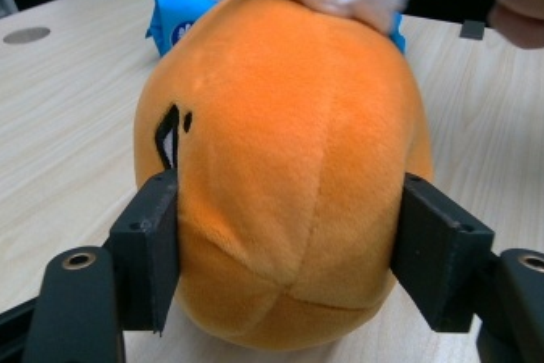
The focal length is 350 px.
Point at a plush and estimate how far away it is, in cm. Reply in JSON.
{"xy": [281, 113], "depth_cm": 7.4}
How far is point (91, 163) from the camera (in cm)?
22.8
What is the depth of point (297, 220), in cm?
7.4
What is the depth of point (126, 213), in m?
0.073
